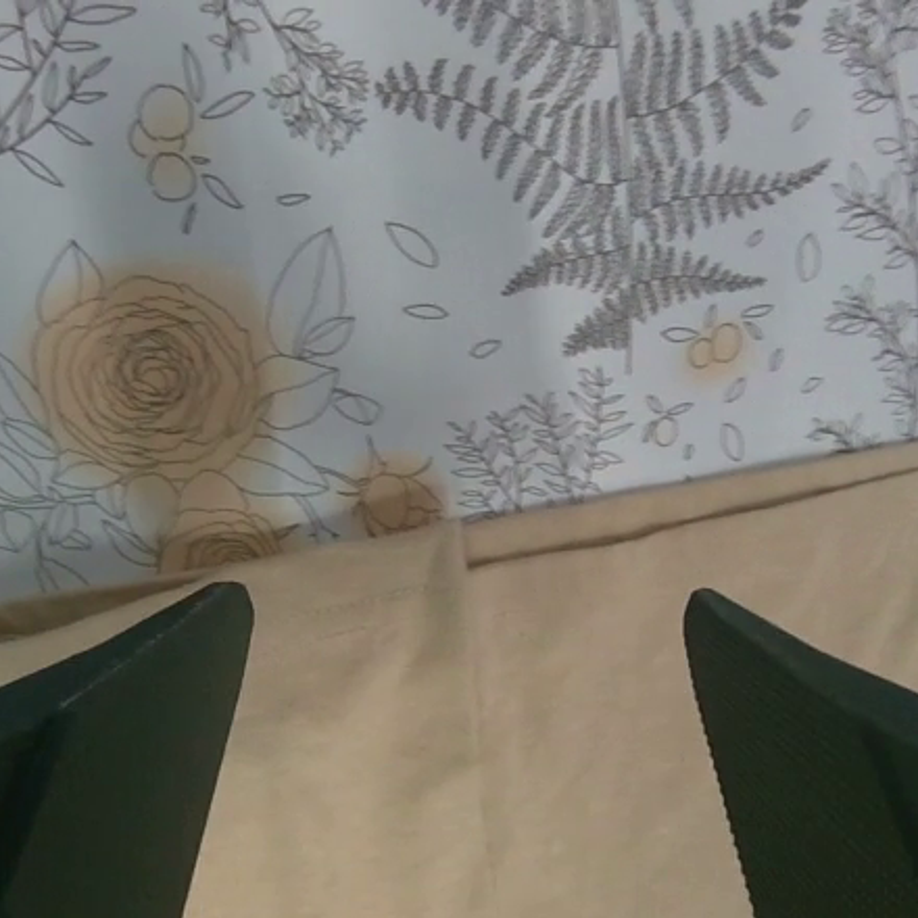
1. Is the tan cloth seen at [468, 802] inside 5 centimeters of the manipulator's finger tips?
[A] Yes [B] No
B
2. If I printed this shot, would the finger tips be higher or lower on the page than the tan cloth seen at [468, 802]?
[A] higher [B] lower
A
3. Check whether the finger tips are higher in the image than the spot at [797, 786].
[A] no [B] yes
B
